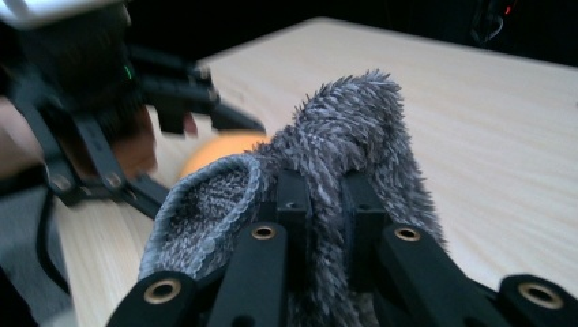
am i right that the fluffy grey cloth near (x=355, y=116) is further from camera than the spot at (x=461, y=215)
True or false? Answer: False
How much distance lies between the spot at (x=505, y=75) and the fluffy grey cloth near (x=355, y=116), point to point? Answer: 42.4 cm
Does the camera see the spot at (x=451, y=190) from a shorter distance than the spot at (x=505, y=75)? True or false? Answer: True
